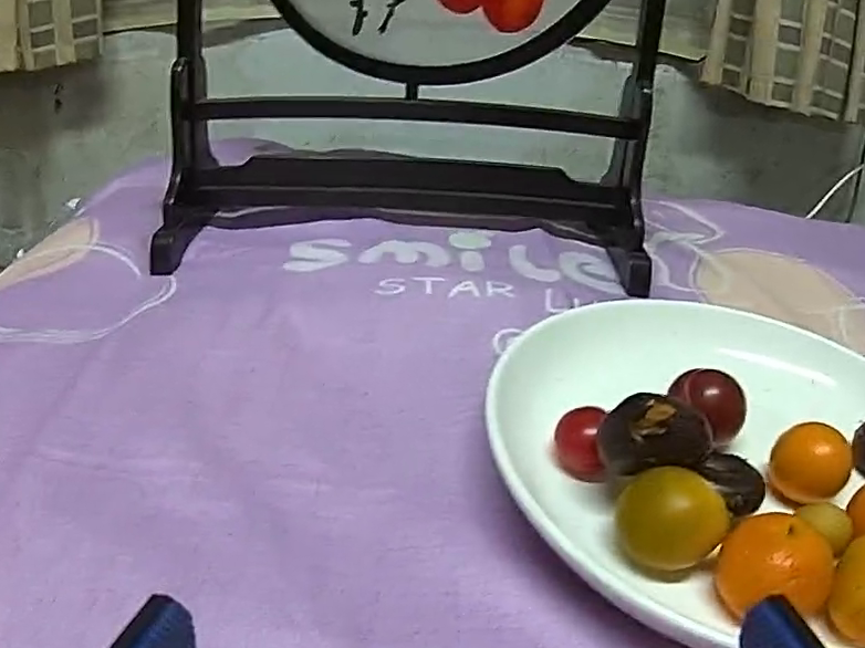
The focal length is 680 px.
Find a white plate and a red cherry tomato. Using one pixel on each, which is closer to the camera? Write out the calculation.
White plate: pixel (596, 355), depth ≈ 35.3 cm
Red cherry tomato: pixel (577, 429), depth ≈ 28.0 cm
Comparison: 28.0 < 35.3
Closer to the camera: red cherry tomato
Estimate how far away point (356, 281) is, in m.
0.42
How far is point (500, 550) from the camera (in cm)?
25.5
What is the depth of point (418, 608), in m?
0.23
